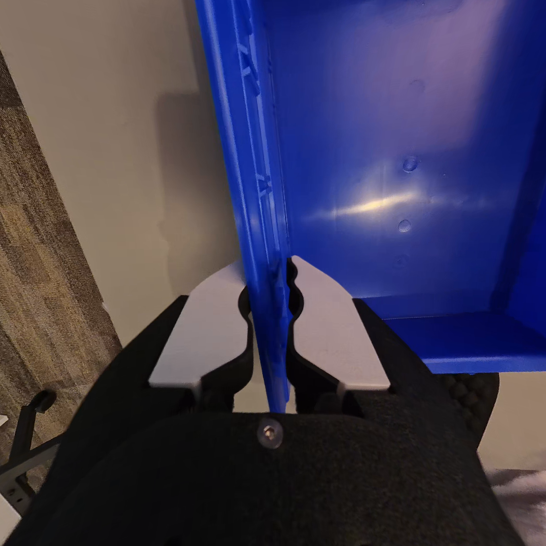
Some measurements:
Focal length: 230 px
Operator: How much is the distance from pixel (388,10) to pixel (205,232)? [centimetres] Number only.
Robot: 18.7
Operator: i need the depth for pixel (290,113)
[centimetres] Number only.
Robot: 15.9
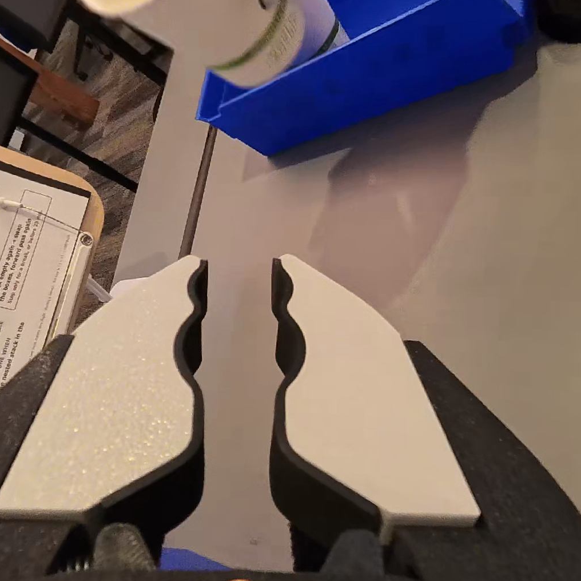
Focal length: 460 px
Operator: How much is the distance from pixel (482,149) to pixel (59,514)? [centimetres] Number only.
Robot: 40.0
Operator: i need the depth for pixel (482,149)
[centimetres] Number only.
Robot: 38.7
